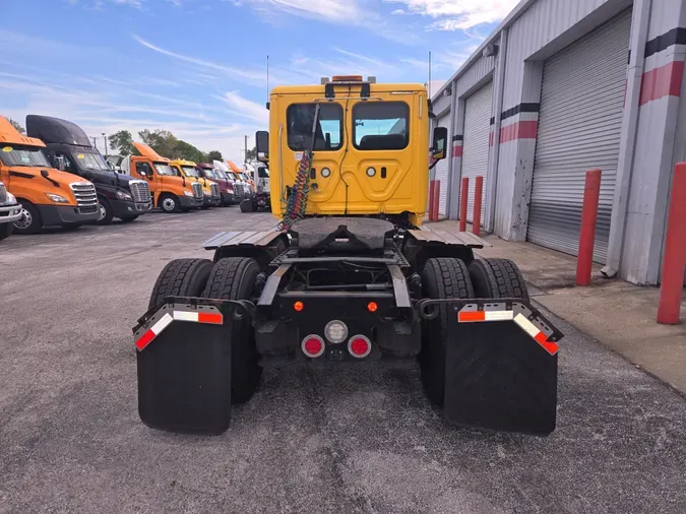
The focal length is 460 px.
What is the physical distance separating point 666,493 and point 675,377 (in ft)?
5.18

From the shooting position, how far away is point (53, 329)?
4.78 meters

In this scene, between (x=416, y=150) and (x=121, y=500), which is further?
(x=416, y=150)

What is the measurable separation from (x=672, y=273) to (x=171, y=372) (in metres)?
4.62

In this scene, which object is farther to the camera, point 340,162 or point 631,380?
point 340,162

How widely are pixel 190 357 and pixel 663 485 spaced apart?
2489 mm

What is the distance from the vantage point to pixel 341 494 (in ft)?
7.36

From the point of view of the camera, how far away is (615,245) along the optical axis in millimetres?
6789

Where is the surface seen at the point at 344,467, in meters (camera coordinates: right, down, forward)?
(0.01, 1.11, 2.45)

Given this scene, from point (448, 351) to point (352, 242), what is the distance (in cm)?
127

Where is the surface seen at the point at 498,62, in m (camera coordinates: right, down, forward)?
(4.04, -5.06, 12.07)

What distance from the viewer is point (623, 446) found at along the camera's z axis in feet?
8.56

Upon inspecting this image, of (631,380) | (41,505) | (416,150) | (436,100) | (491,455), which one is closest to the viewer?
(41,505)

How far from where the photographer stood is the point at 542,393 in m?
2.49

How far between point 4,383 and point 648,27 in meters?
8.36

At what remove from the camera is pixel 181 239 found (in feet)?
41.1

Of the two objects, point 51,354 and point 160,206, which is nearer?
point 51,354

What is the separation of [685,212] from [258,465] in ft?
15.0

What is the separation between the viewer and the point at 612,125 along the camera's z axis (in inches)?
309

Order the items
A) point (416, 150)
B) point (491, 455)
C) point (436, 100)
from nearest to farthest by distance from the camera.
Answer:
point (491, 455) → point (416, 150) → point (436, 100)

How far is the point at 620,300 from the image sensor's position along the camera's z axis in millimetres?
5637

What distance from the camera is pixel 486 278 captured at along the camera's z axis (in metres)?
3.03

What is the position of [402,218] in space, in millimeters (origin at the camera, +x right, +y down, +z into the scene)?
(668, -424, 5172)
